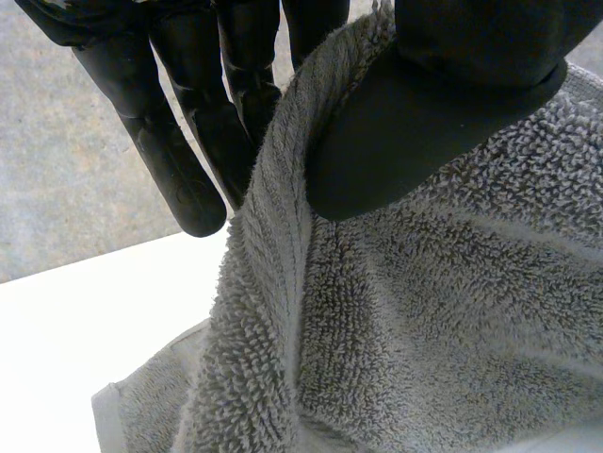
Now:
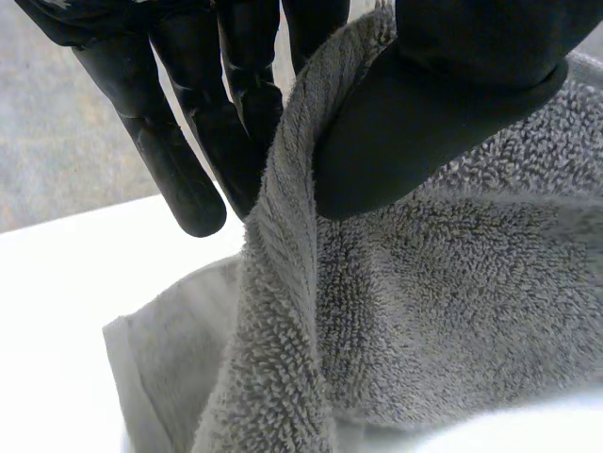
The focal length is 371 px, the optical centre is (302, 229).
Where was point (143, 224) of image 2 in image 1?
[136, 273]
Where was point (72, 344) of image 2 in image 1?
[59, 416]
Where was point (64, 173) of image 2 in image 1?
[55, 223]
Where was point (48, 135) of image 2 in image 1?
[39, 187]
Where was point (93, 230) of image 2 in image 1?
[84, 282]
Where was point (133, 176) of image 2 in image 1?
[125, 224]
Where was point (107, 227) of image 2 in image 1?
[99, 278]
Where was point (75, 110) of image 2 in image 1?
[67, 161]
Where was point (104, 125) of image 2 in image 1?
[95, 174]
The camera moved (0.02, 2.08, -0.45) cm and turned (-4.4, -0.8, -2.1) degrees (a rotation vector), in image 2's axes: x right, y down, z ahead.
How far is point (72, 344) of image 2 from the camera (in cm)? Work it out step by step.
Match in image 1: (59, 416)
Lens distortion: small
With the camera's turn undone = (59, 416) rotated by (4.4, 0.8, 2.1) degrees = (68, 372)
Parallax in y = 372 - 344 = 28 px
Pixels from centre = 372 - 229 = 143 px
Depth = (focal length × move down - pixels from centre × move ahead) / parallax = (371 × 2.08 - 143 × (-0.45)) / 28 = (771.68 - (-64.35)) / 28 = 836.03 / 28 = 29.9 cm
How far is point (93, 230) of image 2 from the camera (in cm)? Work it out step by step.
Match in image 1: (84, 282)
Lens distortion: small
With the camera's turn undone = (84, 282) rotated by (4.4, 0.8, 2.1) degrees = (91, 245)
Parallax in y = 245 - 230 = 15 px
Pixels from centre = 245 - 229 = 16 px
Depth = (focal length × move down - pixels from centre × move ahead) / parallax = (371 × 2.08 - 16 × (-0.45)) / 15 = (771.68 - (-7.2)) / 15 = 778.88 / 15 = 51.9 cm
